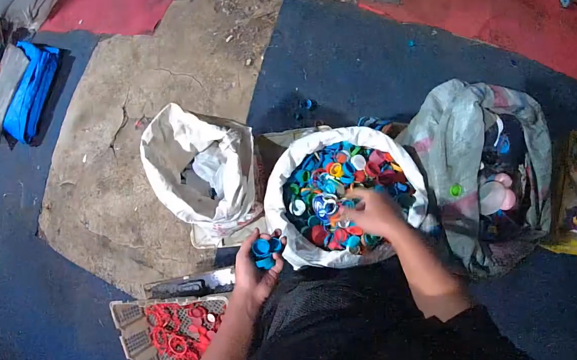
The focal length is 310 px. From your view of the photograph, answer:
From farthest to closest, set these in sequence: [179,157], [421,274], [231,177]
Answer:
[179,157], [231,177], [421,274]

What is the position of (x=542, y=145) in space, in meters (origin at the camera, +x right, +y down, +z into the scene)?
(0.762, -0.088, 0.703)

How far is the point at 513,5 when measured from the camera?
1.416 metres

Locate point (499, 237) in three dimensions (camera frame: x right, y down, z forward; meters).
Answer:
(0.572, 0.173, 0.701)

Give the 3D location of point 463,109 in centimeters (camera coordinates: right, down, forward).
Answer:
(44.9, -17.7, 69.6)

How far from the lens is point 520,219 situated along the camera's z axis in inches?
27.88

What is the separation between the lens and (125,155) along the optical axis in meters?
1.589

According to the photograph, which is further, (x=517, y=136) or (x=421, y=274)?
(x=517, y=136)

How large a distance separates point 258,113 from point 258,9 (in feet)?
2.057

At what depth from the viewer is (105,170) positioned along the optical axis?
157.4 cm

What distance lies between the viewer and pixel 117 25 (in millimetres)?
1583

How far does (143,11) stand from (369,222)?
6.138ft

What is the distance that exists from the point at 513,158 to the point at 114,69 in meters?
2.014

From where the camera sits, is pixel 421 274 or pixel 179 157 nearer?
pixel 421 274

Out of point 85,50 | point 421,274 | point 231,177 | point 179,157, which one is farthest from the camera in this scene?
point 85,50

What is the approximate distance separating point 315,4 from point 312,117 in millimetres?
663

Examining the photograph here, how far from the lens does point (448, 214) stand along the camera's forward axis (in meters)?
0.711

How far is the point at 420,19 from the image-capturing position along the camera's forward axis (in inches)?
57.91

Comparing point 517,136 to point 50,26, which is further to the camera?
point 50,26

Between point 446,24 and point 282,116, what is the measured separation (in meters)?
1.079

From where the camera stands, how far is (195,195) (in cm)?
78.7

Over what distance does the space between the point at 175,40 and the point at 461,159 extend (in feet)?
5.158

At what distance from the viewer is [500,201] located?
69.4 cm
